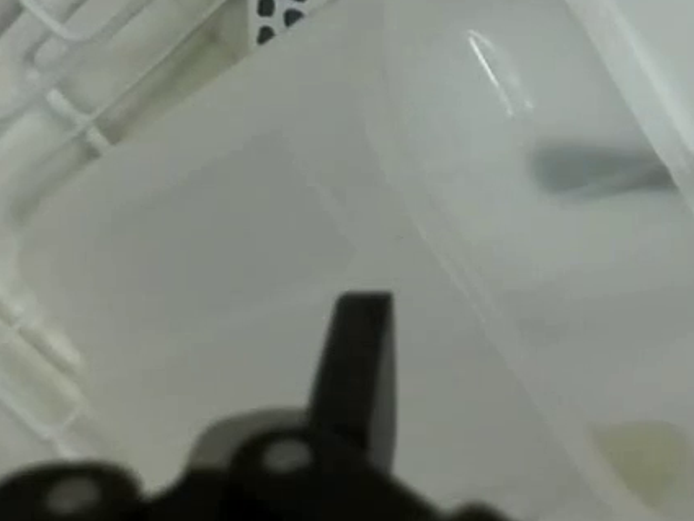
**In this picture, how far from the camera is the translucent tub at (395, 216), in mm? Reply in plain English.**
The translucent tub at (395, 216) sits 277 mm from the camera.

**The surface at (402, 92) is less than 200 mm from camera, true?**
No.

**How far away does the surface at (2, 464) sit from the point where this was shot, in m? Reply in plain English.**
The distance between the lens and the surface at (2, 464) is 0.422 m.

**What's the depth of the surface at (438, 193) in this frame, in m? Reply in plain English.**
The surface at (438, 193) lies at roughly 0.381 m from the camera.

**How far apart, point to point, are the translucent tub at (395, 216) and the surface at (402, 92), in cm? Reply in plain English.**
The Euclidean distance from the translucent tub at (395, 216) to the surface at (402, 92) measures 9.3 cm.

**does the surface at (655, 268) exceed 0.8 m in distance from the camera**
No.

